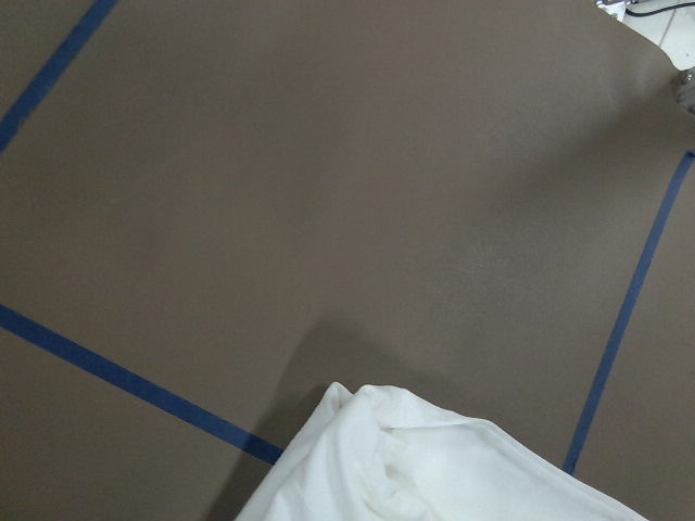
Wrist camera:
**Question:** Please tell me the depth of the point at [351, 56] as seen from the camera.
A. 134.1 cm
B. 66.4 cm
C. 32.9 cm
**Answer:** C.

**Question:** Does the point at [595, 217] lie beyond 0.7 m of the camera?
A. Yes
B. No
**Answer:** B.

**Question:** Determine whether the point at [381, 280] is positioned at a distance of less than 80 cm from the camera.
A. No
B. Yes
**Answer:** B.

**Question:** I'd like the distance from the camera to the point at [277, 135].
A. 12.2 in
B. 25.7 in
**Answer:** A.

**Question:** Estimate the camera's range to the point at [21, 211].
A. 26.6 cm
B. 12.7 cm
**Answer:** A.

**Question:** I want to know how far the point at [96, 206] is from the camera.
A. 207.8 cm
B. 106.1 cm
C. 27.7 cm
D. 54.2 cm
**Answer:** C.

